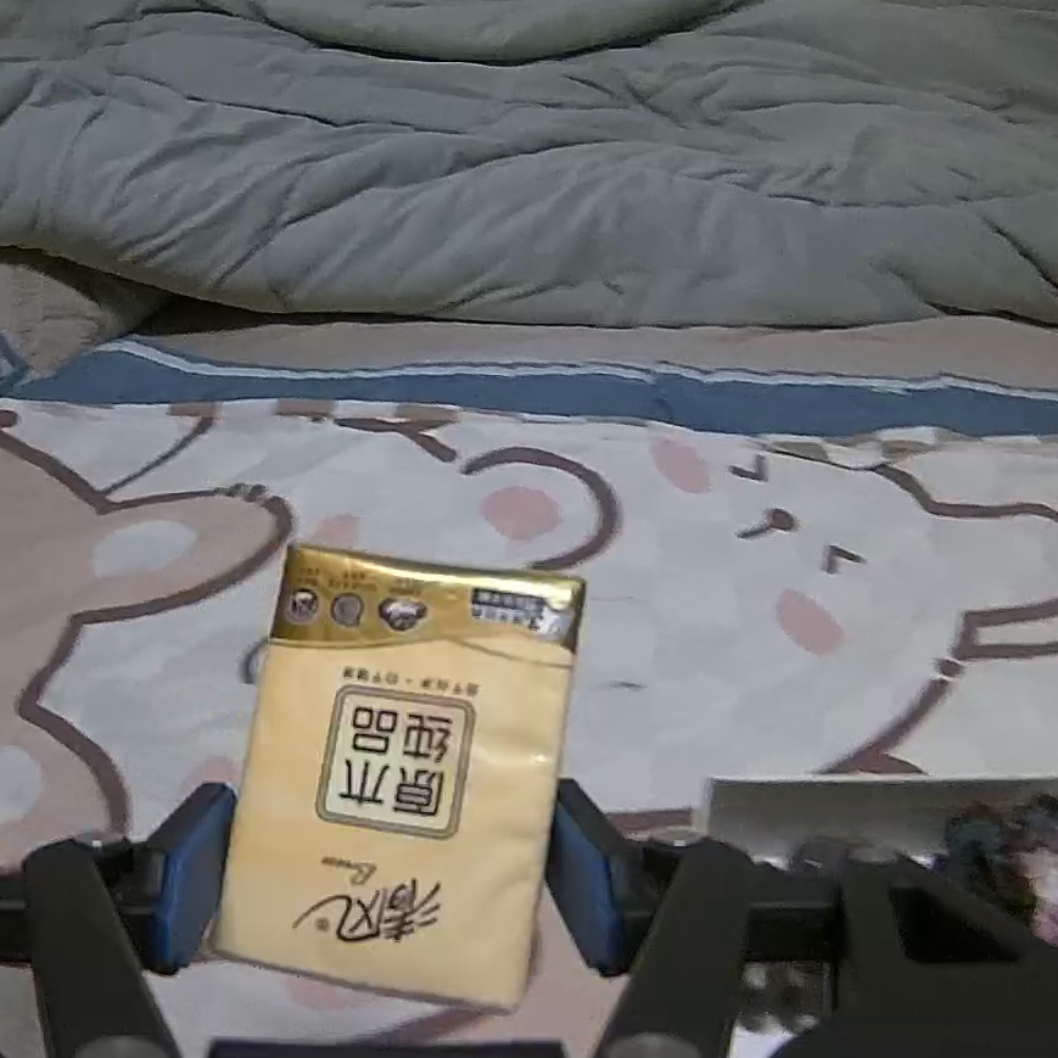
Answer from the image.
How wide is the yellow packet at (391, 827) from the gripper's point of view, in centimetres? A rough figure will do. It's about 4 centimetres across.
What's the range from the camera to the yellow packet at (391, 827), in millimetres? Roughly 123 millimetres from the viewpoint.
